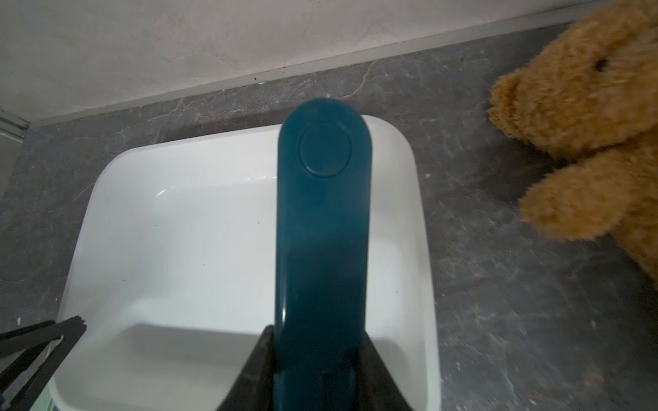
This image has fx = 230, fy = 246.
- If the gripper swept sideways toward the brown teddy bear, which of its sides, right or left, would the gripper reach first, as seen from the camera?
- Left
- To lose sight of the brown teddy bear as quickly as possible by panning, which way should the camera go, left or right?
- Left
